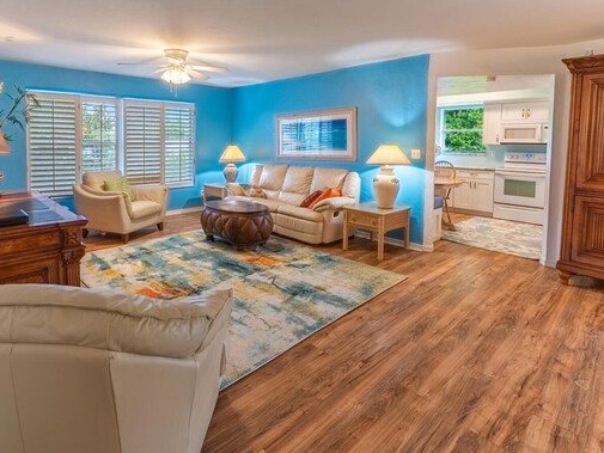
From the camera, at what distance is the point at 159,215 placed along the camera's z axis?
232 inches

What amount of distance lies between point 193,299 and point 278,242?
408 centimetres

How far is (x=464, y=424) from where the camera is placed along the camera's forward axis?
2042 millimetres

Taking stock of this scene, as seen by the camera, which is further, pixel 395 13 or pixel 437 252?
pixel 437 252

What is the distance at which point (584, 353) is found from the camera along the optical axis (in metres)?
2.80

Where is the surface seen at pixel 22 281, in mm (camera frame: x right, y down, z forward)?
(-1613, 317, 2277)

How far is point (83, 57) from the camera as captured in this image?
510 centimetres

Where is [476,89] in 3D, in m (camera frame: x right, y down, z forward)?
(2.82, -2.23, 6.95)

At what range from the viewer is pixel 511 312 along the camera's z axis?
3436mm

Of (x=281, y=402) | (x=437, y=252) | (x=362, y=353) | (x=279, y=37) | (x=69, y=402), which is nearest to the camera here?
(x=69, y=402)

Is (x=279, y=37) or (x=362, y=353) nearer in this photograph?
(x=362, y=353)

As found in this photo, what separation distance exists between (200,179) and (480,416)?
6.57 metres

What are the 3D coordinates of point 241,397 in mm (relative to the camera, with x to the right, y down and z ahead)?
(-326, 907, 2166)

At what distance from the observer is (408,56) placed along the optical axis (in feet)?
17.0

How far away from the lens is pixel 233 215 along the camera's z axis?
192 inches

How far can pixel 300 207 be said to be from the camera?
5639mm

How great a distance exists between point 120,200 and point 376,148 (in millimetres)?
3460

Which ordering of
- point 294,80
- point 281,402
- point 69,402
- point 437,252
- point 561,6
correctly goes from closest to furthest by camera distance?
point 69,402, point 281,402, point 561,6, point 437,252, point 294,80

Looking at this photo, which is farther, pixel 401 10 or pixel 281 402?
pixel 401 10

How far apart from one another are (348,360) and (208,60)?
4219 millimetres

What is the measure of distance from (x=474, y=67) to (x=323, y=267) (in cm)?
282

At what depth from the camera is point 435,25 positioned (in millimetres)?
3820

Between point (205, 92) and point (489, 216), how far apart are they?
567cm
